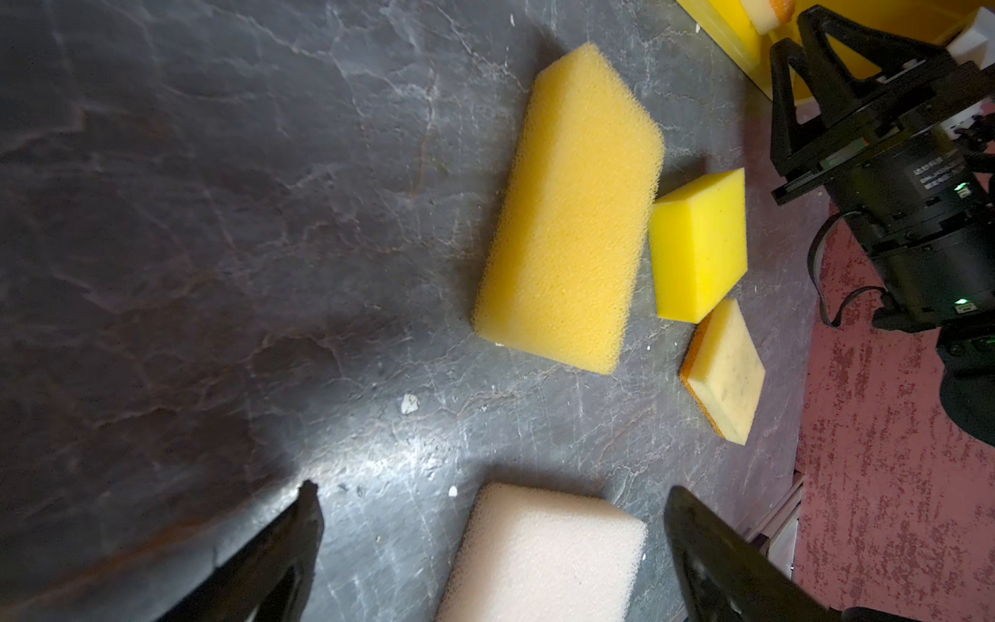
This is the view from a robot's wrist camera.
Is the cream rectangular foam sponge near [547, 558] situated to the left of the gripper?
No.
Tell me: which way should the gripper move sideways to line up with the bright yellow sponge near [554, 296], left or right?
Right.
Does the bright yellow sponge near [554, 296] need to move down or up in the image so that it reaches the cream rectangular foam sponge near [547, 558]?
Down.
